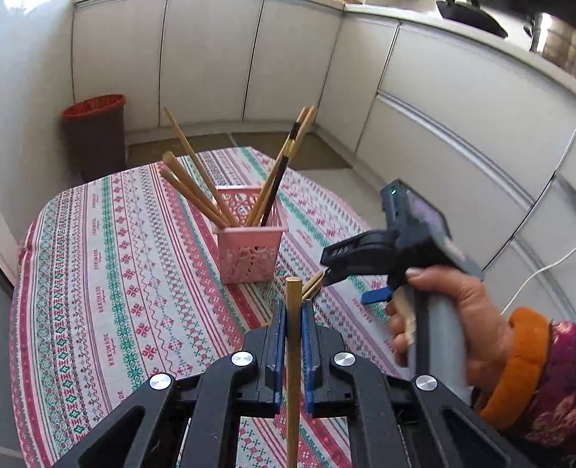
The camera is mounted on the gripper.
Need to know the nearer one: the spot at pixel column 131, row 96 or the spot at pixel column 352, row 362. the spot at pixel column 352, row 362
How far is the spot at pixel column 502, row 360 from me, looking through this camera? about 126 millimeters
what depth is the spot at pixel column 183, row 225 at about 383 millimeters
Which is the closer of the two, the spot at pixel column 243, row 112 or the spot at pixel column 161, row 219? the spot at pixel column 161, row 219
